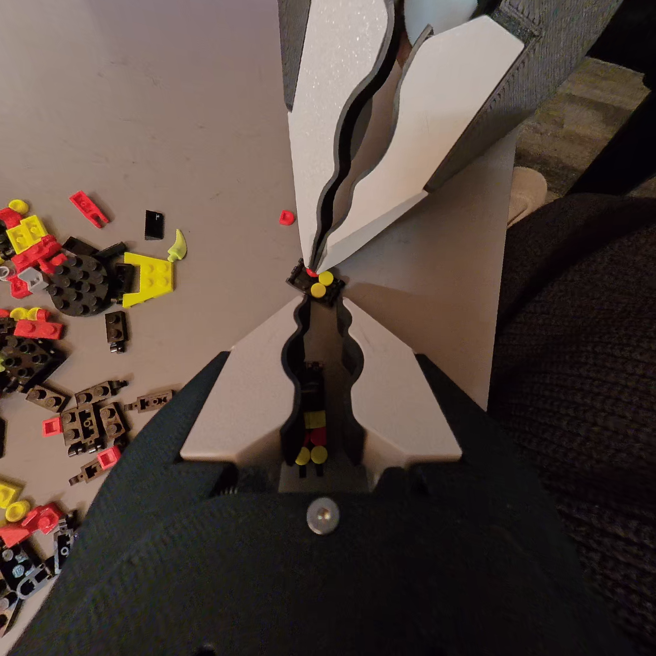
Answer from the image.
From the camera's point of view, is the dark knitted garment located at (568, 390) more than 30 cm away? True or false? false
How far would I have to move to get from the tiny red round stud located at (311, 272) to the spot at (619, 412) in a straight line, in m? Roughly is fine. 0.14 m
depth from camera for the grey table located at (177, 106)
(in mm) 175 mm
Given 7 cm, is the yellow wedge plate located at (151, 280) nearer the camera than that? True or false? false
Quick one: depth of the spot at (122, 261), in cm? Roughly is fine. 15 cm
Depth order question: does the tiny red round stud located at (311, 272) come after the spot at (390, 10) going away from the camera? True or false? true
